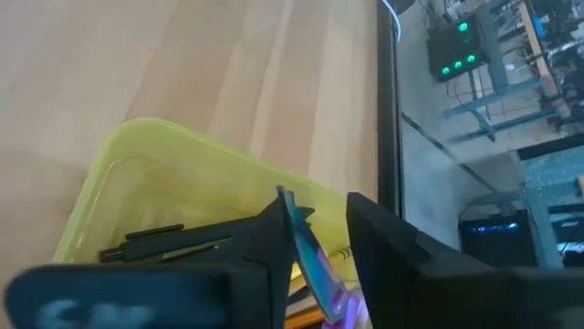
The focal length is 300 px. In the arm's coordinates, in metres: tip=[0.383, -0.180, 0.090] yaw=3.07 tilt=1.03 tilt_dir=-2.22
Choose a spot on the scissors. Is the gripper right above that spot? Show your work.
Scissors: pixel (311, 260)
Spot straight below the gripper: (201, 246)
Offset right in the picture ≈ -0.010 m (measured parallel to the ground, though from here the point appears right of the landing spot)
Offset up in the picture ≈ -0.018 m
Picture right, in the arm's axes = (cos(yaw), sin(yaw)) = (cos(3.07), sin(3.07)) = (-0.997, 0.072)
Picture up, in the arm's axes = (-sin(yaw), cos(yaw)) = (-0.072, -0.997)
Move = offset right × picture right + offset up × picture up = -0.010 × (-0.997, 0.072) + (-0.018) × (-0.072, -0.997) = (0.011, 0.017) m
New position = tip + move = (0.383, -0.180) + (0.011, 0.017) = (0.394, -0.163) m
Distance to move = √(0.011² + 0.017²) = 0.02025 m
Lined up (within 0.02 m)? 0.02025 ≥ 0.02, so no
